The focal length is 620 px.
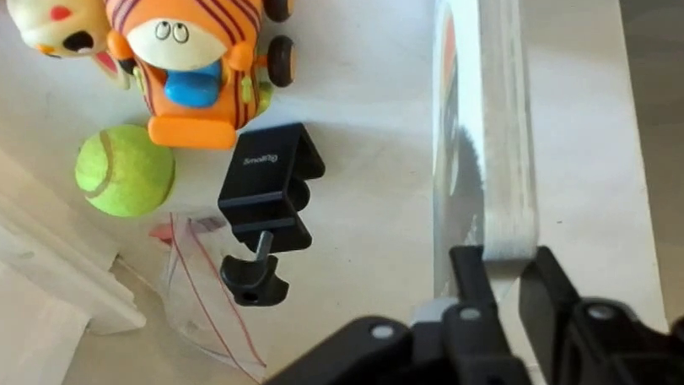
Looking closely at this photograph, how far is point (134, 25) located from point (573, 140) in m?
0.282

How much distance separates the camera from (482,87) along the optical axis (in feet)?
0.504

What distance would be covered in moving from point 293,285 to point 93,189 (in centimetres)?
23.0

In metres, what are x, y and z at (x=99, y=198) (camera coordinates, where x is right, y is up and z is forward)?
(-0.164, -0.005, 0.437)

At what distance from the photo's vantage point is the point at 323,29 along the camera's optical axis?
375mm

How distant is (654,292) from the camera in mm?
540

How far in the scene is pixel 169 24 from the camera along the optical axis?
31.0cm

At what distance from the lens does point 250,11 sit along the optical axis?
316 mm

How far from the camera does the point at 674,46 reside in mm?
905

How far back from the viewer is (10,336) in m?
0.494

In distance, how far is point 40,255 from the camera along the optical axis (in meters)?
0.479

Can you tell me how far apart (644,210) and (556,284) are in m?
0.367

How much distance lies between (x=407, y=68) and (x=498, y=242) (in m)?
0.253

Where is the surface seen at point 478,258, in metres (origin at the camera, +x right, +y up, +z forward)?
(0.035, -0.017, 0.154)

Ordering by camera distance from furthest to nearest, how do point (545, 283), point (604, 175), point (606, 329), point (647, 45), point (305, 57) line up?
point (647, 45)
point (604, 175)
point (305, 57)
point (545, 283)
point (606, 329)

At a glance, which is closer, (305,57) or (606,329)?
(606,329)

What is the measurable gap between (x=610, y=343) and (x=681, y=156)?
2.537 ft

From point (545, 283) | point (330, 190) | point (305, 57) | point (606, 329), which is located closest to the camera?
point (606, 329)

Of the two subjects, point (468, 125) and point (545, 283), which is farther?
point (468, 125)

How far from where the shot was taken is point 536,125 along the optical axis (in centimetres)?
40.8

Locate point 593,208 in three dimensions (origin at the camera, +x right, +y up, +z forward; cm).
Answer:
(19.5, -1.3, 46.5)

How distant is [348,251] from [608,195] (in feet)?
0.737

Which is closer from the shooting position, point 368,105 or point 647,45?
point 368,105
